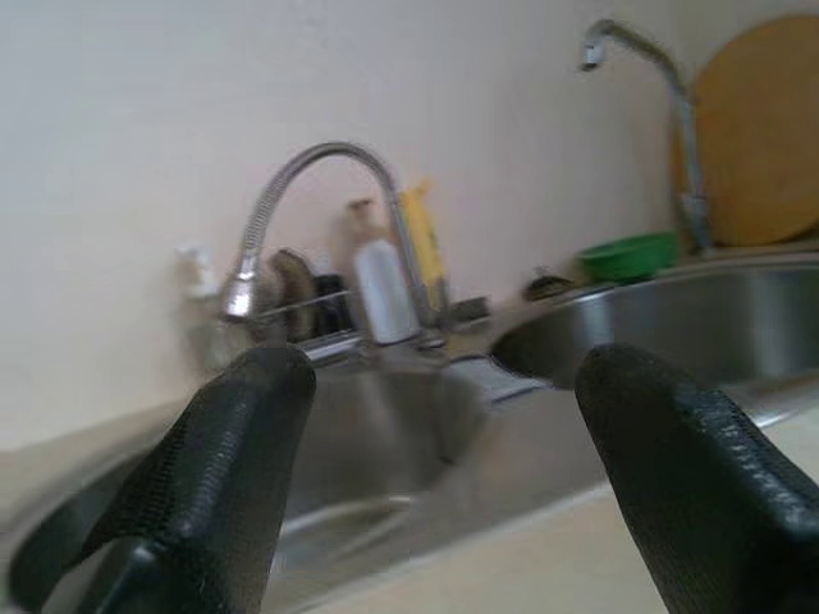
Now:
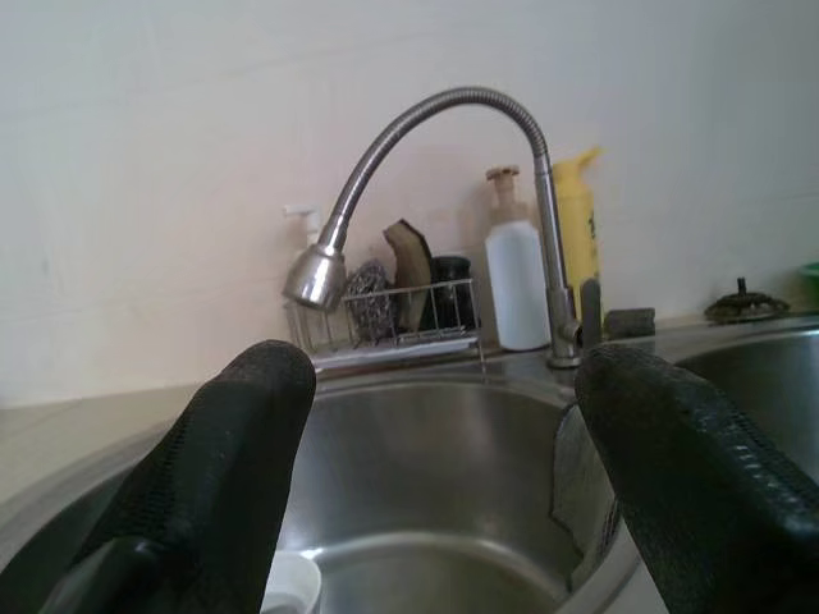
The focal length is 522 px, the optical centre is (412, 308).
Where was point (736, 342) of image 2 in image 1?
[543, 311]
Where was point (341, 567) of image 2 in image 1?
[277, 545]
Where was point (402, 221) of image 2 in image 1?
[282, 251]
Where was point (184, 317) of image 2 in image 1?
[75, 363]
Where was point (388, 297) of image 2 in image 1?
[280, 314]
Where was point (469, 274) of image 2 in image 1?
[344, 287]
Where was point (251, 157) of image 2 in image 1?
[130, 206]
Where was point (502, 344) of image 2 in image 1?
[377, 340]
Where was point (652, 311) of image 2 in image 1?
[484, 299]
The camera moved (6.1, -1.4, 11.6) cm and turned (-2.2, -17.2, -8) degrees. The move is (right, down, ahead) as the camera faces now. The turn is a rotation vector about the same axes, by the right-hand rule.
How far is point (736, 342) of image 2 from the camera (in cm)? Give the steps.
Same point in image 1: (543, 311)
Lens distortion: small
With the camera's turn undone = (543, 311) rotated by (2.2, 17.2, 8) degrees = (728, 323)
Shift in y = 323 - 342 = -19 px
Pixels from centre = 323 - 308 = 15 px
Depth = (focal length * move down - pixels from centre * move ahead) / shift = (522 * (-1.4) - 15 * 11.6) / (-19) = (-730.8 - 174) / (-19) = -904.8 / (-19) = 47.6 cm
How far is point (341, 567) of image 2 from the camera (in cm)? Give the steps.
Same point in image 1: (277, 545)
Lens distortion: small
With the camera's turn undone = (277, 545) rotated by (2.2, 17.2, 8) degrees = (409, 503)
Shift in x = 409 - 341 = 68 px
Pixels from centre = 409 - 412 = -3 px
Depth = (focal length * move right - pixels from centre * move ahead) / shift = (522 * 6.1 - (-3) * 11.6) / 68 = (3184.2 - (-34.8)) / 68 = 3219 / 68 = 47.3 cm
